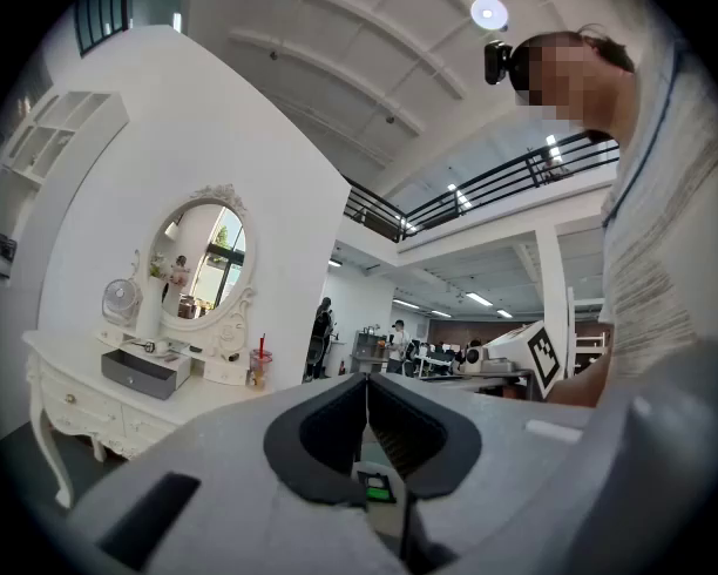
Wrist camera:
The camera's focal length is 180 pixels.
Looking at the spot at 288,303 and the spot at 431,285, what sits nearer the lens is the spot at 288,303.
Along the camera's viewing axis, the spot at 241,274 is 0.743m out.
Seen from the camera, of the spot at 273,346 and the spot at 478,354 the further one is the spot at 273,346.
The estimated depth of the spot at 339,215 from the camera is 1.115m.
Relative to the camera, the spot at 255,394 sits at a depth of 0.573m.
